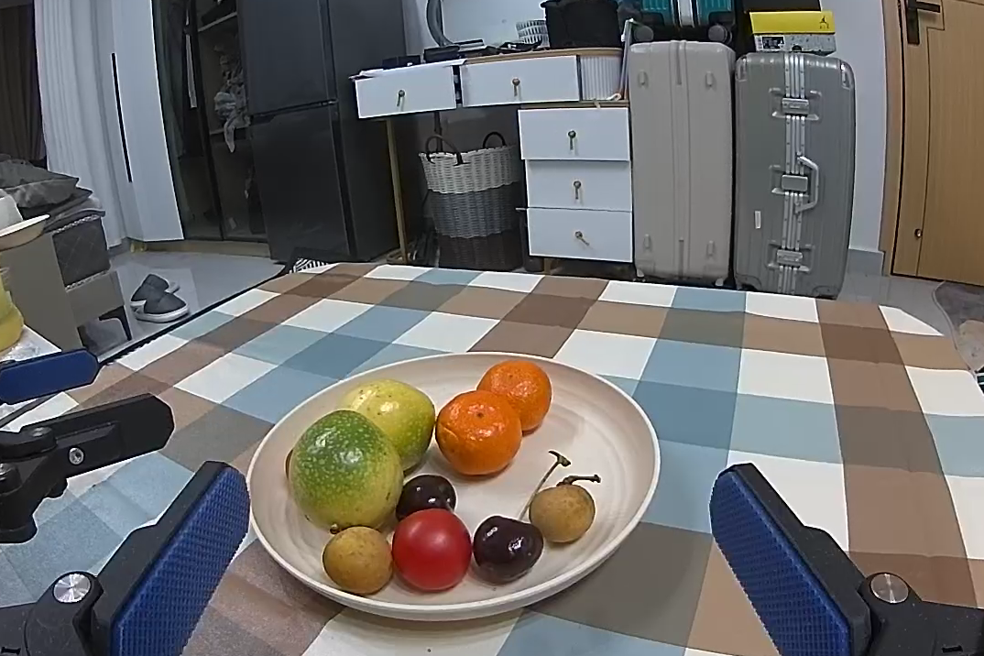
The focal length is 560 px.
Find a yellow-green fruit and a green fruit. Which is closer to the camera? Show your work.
Yellow-green fruit: at (399, 415), depth ≈ 26.1 cm
Green fruit: at (346, 468), depth ≈ 20.9 cm
Depths: 20.9 < 26.1
Closer to the camera: green fruit
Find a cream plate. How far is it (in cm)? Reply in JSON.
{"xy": [615, 413], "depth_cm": 28.9}
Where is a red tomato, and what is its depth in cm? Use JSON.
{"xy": [431, 548], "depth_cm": 19.7}
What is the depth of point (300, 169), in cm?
215.8
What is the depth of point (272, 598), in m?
0.21
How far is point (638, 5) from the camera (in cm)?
147.4
